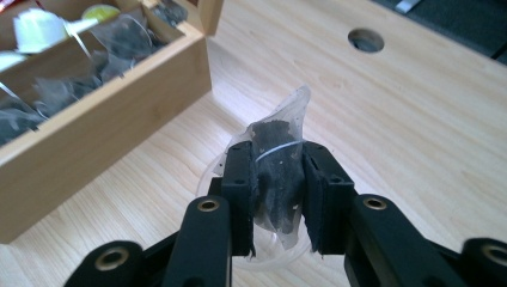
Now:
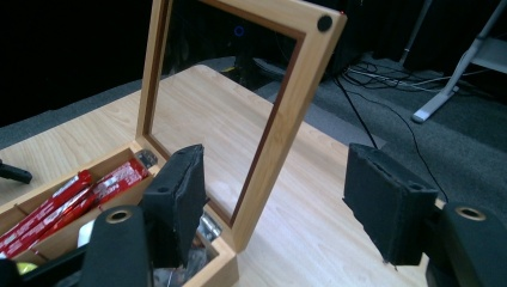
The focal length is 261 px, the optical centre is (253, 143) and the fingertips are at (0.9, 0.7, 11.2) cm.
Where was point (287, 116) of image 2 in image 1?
out of view
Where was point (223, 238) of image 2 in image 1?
[188, 22]
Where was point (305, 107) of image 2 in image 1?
out of view
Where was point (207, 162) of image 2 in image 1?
out of view
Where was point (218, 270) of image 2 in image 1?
[183, 48]
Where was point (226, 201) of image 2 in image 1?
out of view
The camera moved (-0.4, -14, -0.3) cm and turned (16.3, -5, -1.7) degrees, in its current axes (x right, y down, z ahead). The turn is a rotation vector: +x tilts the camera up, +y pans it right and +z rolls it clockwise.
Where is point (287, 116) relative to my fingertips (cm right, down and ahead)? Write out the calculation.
Same point in image 1: out of view, so can't triangulate
Estimated depth ~ 19.9 cm
Right of the camera = (x - centre x) * depth / focal length = (287 - 253) * 19.9 / 261 = 2.6 cm
Down from the camera = (y - centre y) * depth / focal length = (116 - 143) * 19.9 / 261 = -2.1 cm
Offset = (right, down, depth) - fingertips = (2.6, -2.1, 19.9) - (0.9, 0.7, 11.2) = (1.7, -2.8, 8.7) cm
Between the fingers? no
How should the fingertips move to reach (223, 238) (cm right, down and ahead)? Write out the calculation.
Same point in image 1: (188, 22)
Lens distortion: small
With the camera's turn undone = (188, 22) rotated by (-16.3, 5, 1.7) degrees = (218, 104)
Parallax in y = 104 - 238 = -134 px
Pixels from centre = 104 - 143 = -39 px
Depth = (focal length * move down - pixels from centre * move ahead) / parallax = (261 * (-14) - (-39) * (-0.3)) / (-134) = (-3654 - 11.7) / (-134) = -3665.7 / (-134) = 27.4 cm
Right of the camera = (x - centre x) * depth / focal length = (223 - 253) * 27.4 / 261 = -3.1 cm
Down from the camera = (y - centre y) * depth / focal length = (238 - 143) * 27.4 / 261 = 10.0 cm
Offset = (right, down, depth) - fingertips = (-3.1, 10.0, 27.4) - (0.9, 0.7, 11.2) = (-4.0, 9.3, 16.2) cm
Between the fingers? no
